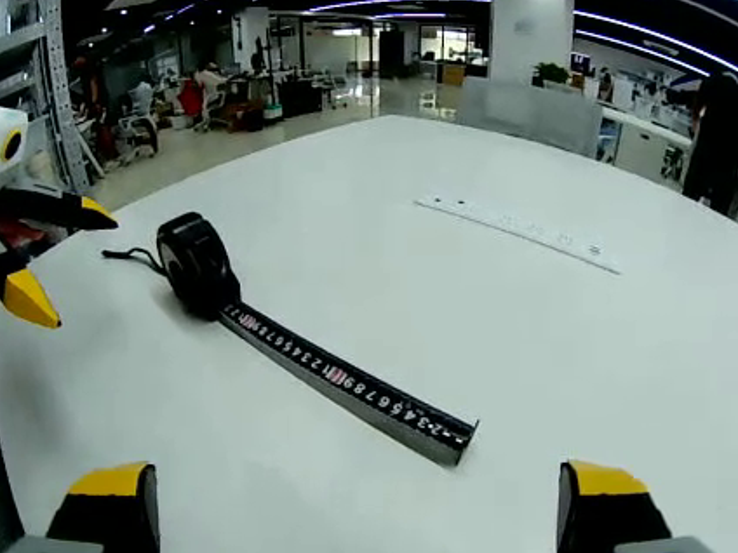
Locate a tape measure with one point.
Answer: (195, 259)
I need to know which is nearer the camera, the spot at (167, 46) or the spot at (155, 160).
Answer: spot at (155, 160)
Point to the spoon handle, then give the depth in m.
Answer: spoon handle not visible
